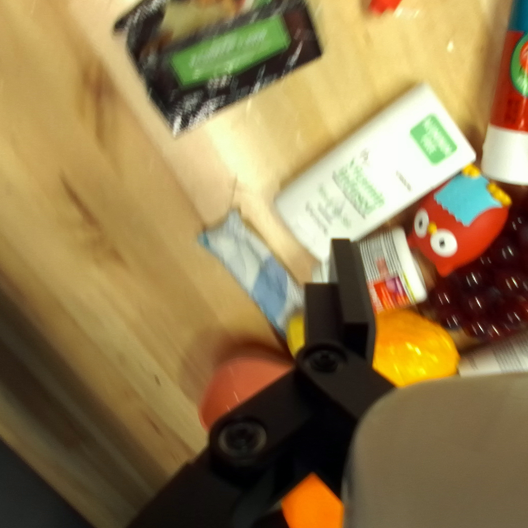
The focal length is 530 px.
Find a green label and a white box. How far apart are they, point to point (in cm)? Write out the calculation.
Green label: at (433, 138), depth ~ 30.1 cm
White box: at (311, 207), depth ~ 33.1 cm
Gap in the image plane ~ 7.7 cm
Depth gap = 33.1 - 30.1 = 3.0 cm
Distance = sqrt(gap in the image plane**2 + depth gap**2) = sqrt(7.7**2 + 3.0**2) = 8.3 cm
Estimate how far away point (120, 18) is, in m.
0.31
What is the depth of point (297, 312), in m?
0.39
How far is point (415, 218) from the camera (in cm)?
36.0
